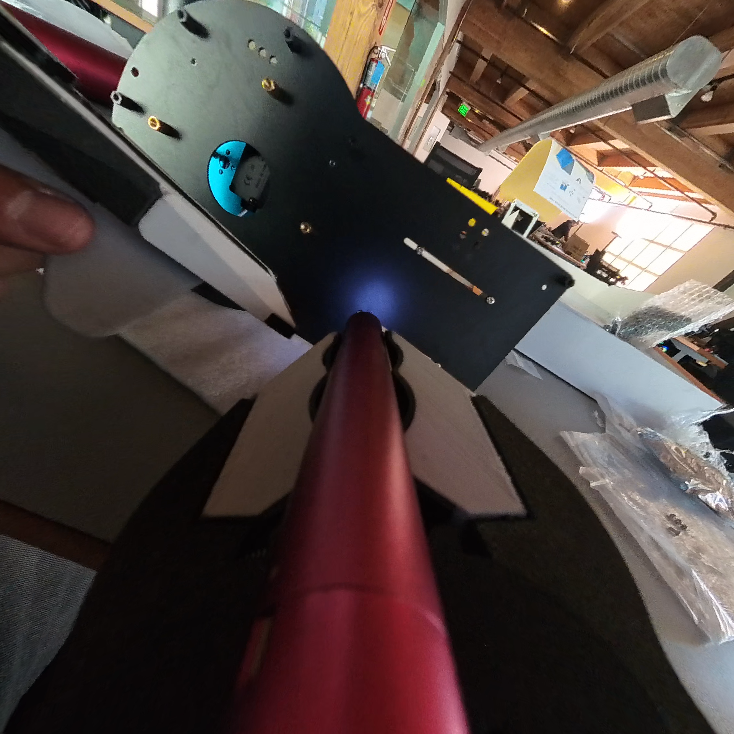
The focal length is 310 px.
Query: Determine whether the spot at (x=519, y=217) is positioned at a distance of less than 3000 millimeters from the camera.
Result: yes
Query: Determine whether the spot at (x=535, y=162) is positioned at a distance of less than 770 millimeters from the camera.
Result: no
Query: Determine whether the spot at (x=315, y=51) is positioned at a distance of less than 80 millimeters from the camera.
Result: no
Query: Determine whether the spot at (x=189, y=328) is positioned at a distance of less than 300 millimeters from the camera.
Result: yes
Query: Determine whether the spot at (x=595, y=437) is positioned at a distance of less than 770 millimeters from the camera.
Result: yes
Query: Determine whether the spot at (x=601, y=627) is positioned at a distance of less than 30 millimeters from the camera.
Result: no
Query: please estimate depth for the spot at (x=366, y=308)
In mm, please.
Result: From the lens, the spot at (x=366, y=308) is about 208 millimeters away.
